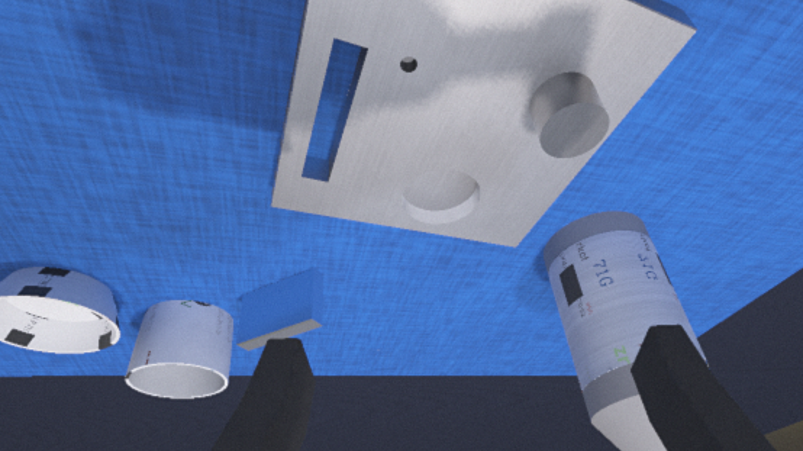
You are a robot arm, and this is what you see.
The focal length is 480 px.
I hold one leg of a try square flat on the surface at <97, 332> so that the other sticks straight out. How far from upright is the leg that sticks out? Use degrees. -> 70
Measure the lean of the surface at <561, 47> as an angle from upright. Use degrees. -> 90
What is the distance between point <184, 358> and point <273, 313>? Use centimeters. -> 5.8
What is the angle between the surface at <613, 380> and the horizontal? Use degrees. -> 90
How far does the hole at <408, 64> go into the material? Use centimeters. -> 0.7
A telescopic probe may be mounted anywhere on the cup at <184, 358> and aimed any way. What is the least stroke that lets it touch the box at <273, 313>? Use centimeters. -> 2.2
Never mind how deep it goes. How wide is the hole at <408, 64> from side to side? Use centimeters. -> 0.6
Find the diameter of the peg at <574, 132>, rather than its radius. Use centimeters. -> 2.7
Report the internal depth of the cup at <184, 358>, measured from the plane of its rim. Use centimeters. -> 4.2
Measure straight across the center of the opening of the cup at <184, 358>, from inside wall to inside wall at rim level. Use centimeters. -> 5.4
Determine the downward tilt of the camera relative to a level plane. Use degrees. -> 40
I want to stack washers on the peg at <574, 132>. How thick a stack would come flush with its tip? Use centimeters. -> 1.9
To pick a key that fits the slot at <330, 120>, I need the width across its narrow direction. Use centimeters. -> 1.2
